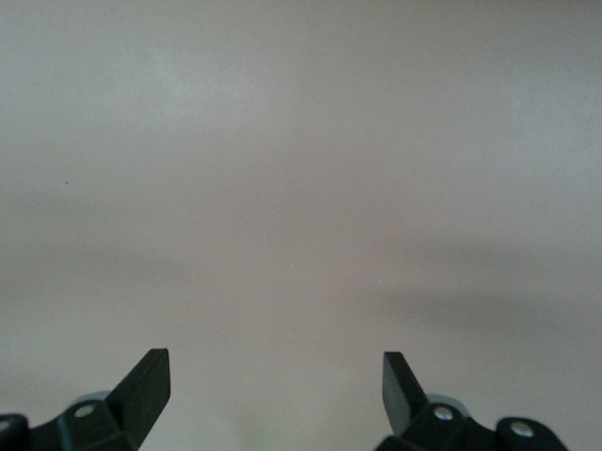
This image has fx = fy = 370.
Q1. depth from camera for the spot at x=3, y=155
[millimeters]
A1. It's about 563 mm away.

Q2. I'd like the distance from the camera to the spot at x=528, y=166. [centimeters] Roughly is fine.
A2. Its depth is about 49 cm.

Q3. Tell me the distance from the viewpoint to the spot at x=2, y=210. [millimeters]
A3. Depth: 583 mm.

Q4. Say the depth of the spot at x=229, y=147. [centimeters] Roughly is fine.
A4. About 53 cm from the camera.

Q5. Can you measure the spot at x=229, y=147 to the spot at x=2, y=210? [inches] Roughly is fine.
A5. Straight line: 15 in.

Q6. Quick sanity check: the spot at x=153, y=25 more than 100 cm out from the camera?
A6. No

